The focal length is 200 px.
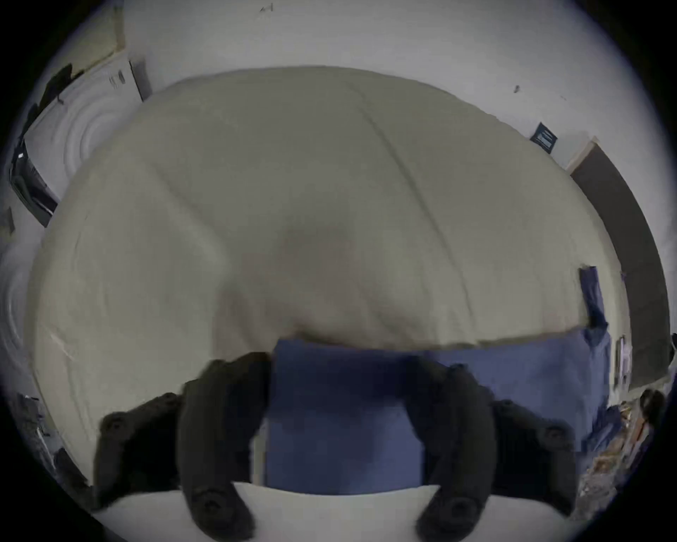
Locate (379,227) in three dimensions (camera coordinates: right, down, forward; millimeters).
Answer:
(28, -30, 132)

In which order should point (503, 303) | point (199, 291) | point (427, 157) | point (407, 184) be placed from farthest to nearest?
point (427, 157)
point (407, 184)
point (503, 303)
point (199, 291)

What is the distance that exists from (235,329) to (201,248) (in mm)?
59

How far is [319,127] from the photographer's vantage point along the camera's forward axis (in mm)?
179

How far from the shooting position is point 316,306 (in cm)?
10.8

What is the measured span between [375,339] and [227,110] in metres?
0.333

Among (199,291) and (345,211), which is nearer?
(199,291)

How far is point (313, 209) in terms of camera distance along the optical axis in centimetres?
13.2

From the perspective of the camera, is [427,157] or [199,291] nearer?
[199,291]

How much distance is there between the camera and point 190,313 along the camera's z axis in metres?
0.097

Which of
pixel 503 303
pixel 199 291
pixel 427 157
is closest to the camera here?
pixel 199 291

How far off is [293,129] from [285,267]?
0.159 metres

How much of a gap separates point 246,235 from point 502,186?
11.80 inches

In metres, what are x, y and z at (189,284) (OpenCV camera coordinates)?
(-0.093, 0.008, 0.102)

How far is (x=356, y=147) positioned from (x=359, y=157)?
18 millimetres

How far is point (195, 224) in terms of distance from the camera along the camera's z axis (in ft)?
0.386

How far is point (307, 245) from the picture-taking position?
0.395ft

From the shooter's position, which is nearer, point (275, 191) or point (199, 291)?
point (199, 291)

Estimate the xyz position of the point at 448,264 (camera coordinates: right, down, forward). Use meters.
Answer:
(0.078, -0.005, 0.128)

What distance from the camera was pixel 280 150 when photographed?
15.5 centimetres

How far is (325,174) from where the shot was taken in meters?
0.147

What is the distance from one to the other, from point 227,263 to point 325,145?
138mm

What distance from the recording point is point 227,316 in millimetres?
99
